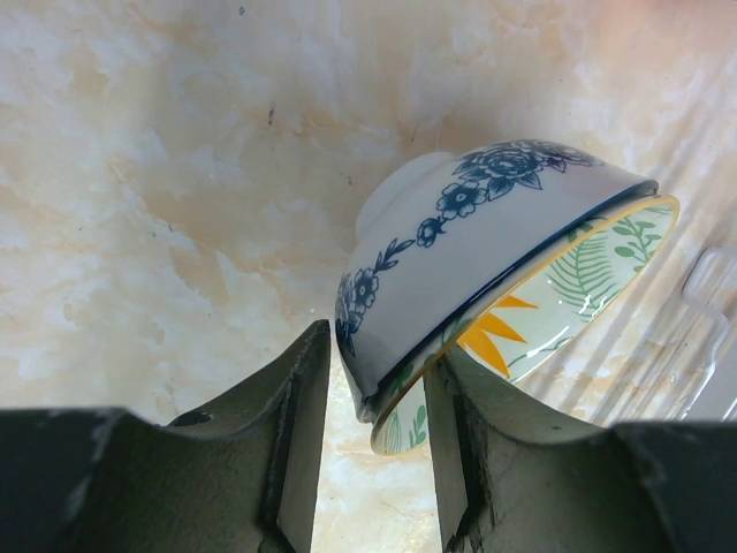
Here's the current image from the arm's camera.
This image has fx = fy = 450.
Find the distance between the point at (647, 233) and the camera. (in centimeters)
15.4 centimeters.
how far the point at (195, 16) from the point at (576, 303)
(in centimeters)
17.1 centimeters.
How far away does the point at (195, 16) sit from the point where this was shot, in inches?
5.8 inches.
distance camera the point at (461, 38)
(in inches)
6.8 inches.
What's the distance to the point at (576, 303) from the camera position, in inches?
6.8 inches.
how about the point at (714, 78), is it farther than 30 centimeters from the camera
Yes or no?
No.
